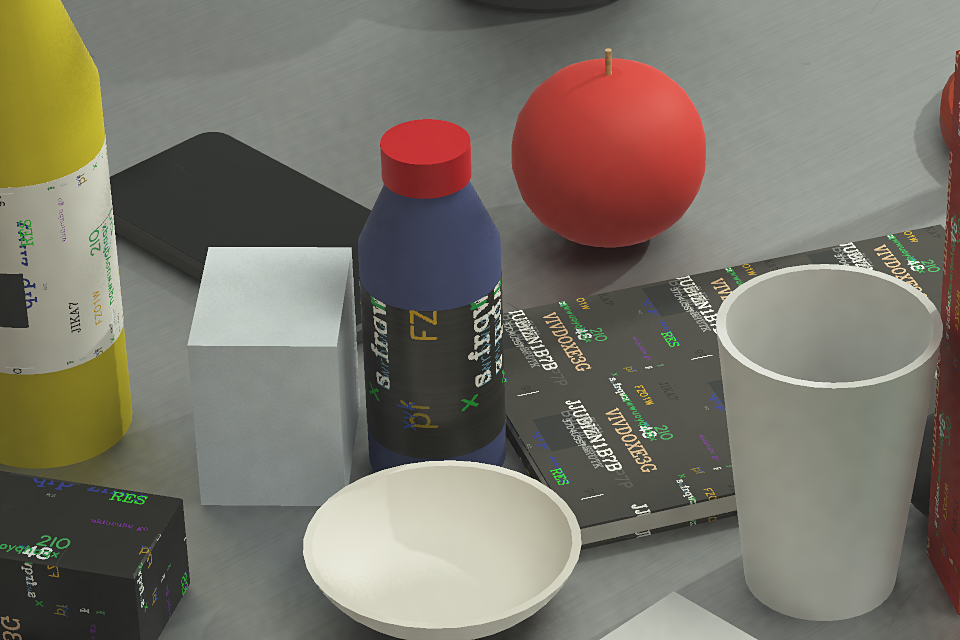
At its longest, the bottle at 431,305 measures roughly 4.7 inches.
Along the camera's viewing axis, the bottle at 431,305 is 44.5 inches out.
The breadth of the cup at 824,437 is about 2.5 inches.
End to end, the cup at 824,437 spans about 4.5 inches.
A grasp on the bottle at 431,305 requires a jaw opening of about 1.9 inches.
